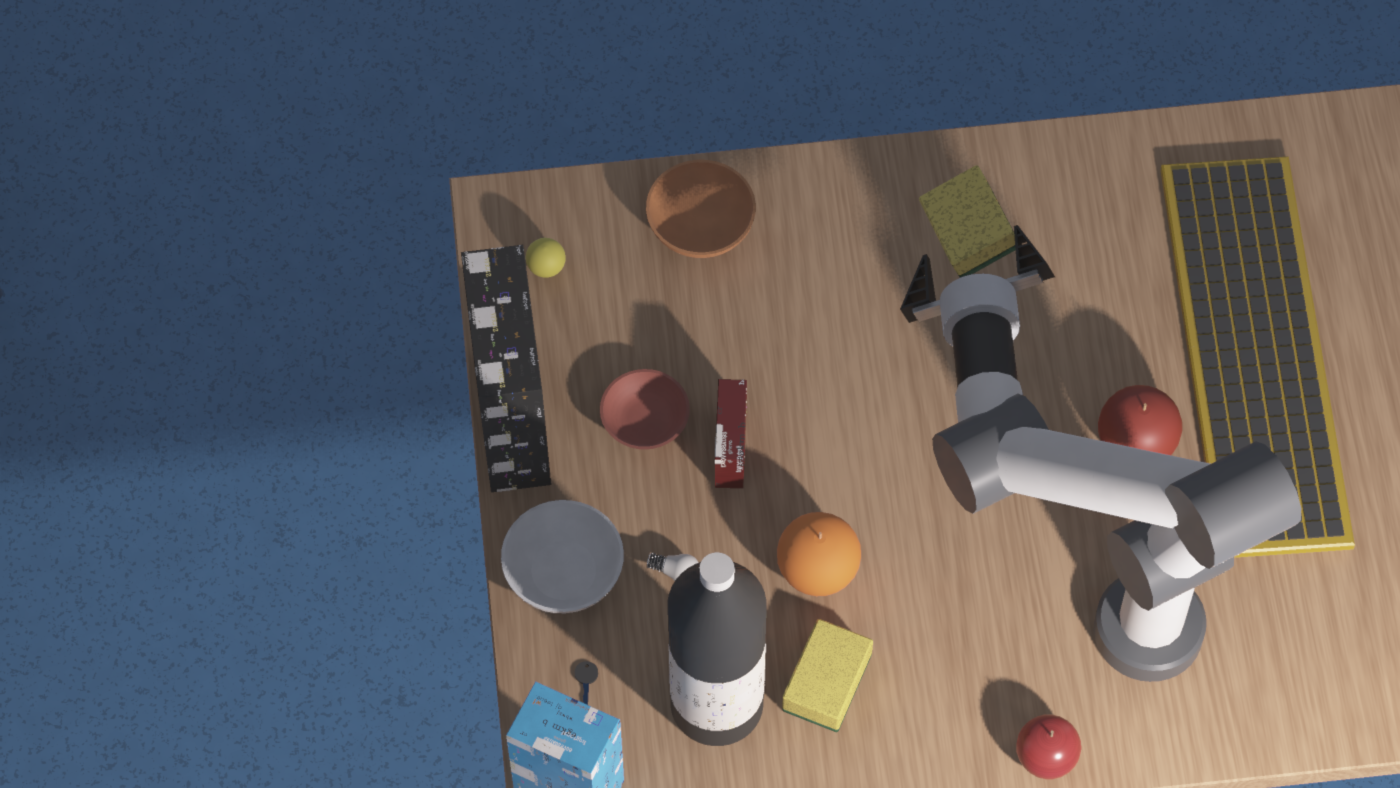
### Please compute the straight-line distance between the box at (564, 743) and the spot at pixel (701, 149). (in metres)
around 1.62 m

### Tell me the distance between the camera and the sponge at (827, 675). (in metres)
around 3.35 m

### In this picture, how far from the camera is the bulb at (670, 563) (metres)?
around 3.41 m

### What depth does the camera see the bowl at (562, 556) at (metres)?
around 3.44 m

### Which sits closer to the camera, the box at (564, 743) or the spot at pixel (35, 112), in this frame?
the box at (564, 743)

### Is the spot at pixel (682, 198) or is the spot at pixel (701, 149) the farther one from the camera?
the spot at pixel (701, 149)

